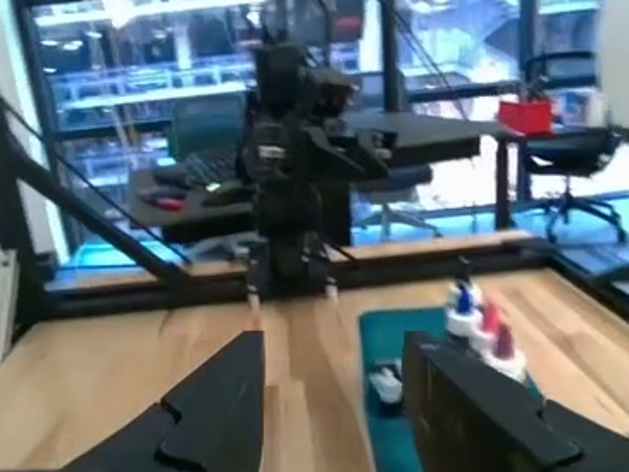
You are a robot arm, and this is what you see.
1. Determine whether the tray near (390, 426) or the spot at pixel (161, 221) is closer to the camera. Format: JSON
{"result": "tray near (390, 426)"}
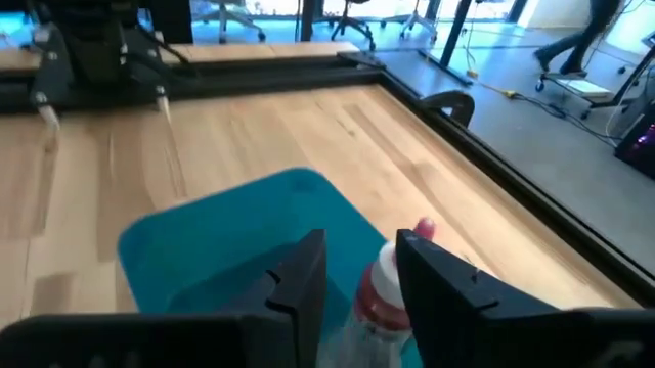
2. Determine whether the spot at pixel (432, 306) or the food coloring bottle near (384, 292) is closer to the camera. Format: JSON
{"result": "spot at pixel (432, 306)"}
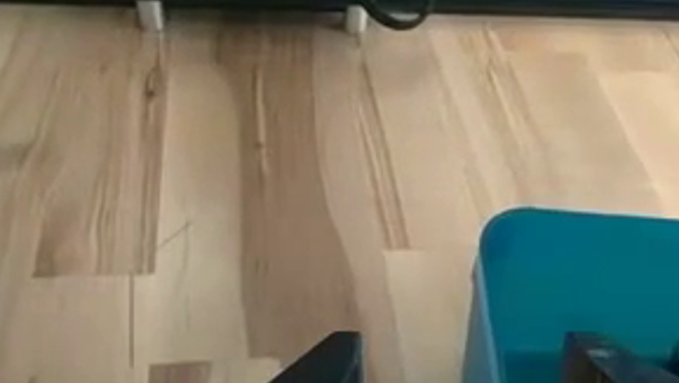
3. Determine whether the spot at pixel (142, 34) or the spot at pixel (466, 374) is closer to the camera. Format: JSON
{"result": "spot at pixel (466, 374)"}
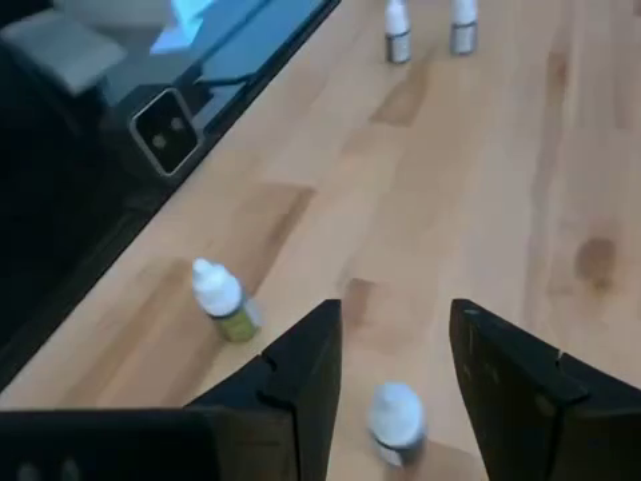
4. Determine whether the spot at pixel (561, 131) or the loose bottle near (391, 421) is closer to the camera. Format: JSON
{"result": "loose bottle near (391, 421)"}
